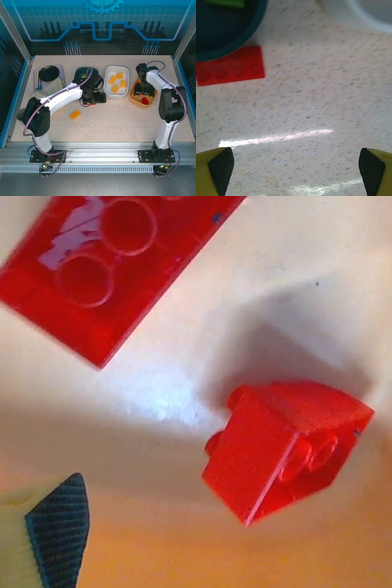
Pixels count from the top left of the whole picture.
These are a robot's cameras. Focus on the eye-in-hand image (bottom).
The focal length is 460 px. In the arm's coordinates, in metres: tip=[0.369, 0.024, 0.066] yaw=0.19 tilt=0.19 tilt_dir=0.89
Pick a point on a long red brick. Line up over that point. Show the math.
Long red brick: pixel (129, 225)
Going straight down, the gripper lands at: (226, 416)
Offset right in the picture ~ -0.021 m
Offset up in the picture ~ 0.052 m
Picture right, in the arm's axes = (cos(yaw), sin(yaw)) = (cos(0.19), sin(0.19)) = (0.982, 0.189)
Picture up, in the arm's axes = (-sin(yaw), cos(yaw)) = (-0.189, 0.982)
Move = offset right * picture right + offset up * picture up = -0.021 * (0.982, 0.189) + 0.052 * (-0.189, 0.982) = (-0.030, 0.047) m
Goal = tip + move = (0.369, 0.024) + (-0.030, 0.047) = (0.339, 0.071) m
Length of the move = sqrt((-0.030)**2 + 0.047**2) = 0.056 m
Lined up to begin with (within 0.02 m)? 0.056 >= 0.02, so no
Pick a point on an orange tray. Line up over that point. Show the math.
Orange tray: pixel (331, 289)
Going straight down, the gripper lands at: (226, 416)
Offset right in the picture ~ 0.034 m
Offset up in the picture ~ 0.030 m
Picture right, in the arm's axes = (cos(yaw), sin(yaw)) = (cos(0.19), sin(0.19)) = (0.982, 0.189)
Picture up, in the arm's axes = (-sin(yaw), cos(yaw)) = (-0.189, 0.982)
Move = offset right * picture right + offset up * picture up = 0.034 * (0.982, 0.189) + 0.030 * (-0.189, 0.982) = (0.028, 0.036) m
Goal = tip + move = (0.369, 0.024) + (0.028, 0.036) = (0.397, 0.060) m
Length of the move = sqrt(0.028**2 + 0.036**2) = 0.046 m
Lined up to begin with (within 0.02 m)? 0.046 >= 0.02, so no
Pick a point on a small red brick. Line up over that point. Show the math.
Small red brick: pixel (284, 445)
Going straight down, the gripper lands at: (226, 416)
Offset right in the picture ~ 0.014 m
Offset up in the picture ~ -0.003 m
Picture right, in the arm's axes = (cos(yaw), sin(yaw)) = (cos(0.19), sin(0.19)) = (0.982, 0.189)
Picture up, in the arm's axes = (-sin(yaw), cos(yaw)) = (-0.189, 0.982)
Move = offset right * picture right + offset up * picture up = 0.014 * (0.982, 0.189) + (-0.003) * (-0.189, 0.982) = (0.014, 0.000) m
Goal = tip + move = (0.369, 0.024) + (0.014, 0.000) = (0.383, 0.024) m
Length of the move = sqrt(0.014**2 + 0.000**2) = 0.014 m
Lined up to begin with (within 0.02 m)? 0.014 < 0.02, so yes
